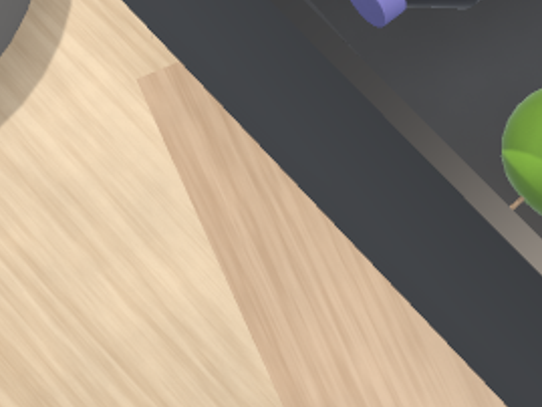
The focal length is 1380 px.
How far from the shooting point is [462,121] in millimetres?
663

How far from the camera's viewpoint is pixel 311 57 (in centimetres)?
55.3

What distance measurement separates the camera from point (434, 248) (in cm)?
59.9

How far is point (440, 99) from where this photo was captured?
66.8 cm
